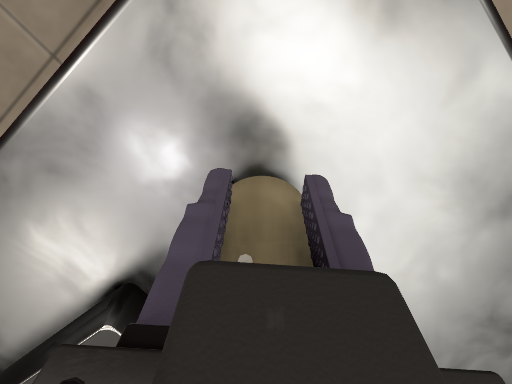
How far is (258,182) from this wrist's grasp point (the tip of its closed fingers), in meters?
0.05

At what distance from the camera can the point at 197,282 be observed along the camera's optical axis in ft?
0.15

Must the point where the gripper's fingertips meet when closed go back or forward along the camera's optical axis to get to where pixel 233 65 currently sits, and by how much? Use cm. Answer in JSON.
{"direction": "forward", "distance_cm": 4.5}

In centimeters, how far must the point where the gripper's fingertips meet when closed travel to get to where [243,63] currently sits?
9.1

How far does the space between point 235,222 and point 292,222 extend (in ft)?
0.10

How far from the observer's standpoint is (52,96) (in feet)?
0.72

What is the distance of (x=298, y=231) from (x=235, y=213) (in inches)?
1.48

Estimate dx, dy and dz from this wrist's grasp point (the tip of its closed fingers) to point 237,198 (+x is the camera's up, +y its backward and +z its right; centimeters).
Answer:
(-0.7, -3.7, -1.7)

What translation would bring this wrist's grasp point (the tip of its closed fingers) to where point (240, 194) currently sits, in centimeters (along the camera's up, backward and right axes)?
(-0.4, -4.0, -1.5)

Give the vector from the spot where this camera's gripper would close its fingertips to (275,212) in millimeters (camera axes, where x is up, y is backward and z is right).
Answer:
(-14, -13, 5)

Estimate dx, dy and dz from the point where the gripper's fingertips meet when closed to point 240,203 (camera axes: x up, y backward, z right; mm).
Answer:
(-9, -28, -15)

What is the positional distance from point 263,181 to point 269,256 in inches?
3.34

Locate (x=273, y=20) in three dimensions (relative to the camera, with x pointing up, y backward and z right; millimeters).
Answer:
(104, -203, 11)

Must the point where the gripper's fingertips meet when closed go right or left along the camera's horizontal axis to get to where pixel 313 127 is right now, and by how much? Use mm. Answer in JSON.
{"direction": "right", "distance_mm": 34}

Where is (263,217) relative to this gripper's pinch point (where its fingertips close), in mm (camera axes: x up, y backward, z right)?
(-16, -7, -2)

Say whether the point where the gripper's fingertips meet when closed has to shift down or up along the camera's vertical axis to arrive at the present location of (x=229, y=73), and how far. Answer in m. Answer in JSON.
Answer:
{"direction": "up", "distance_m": 0.073}

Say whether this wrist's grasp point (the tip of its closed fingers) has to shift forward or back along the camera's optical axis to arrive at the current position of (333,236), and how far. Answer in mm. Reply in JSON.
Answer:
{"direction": "back", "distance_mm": 53}

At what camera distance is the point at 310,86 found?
21.9 centimetres

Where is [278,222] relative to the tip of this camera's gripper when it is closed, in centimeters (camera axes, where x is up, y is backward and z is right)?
(-1.8, -0.3, 0.6)

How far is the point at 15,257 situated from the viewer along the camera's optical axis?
272 mm
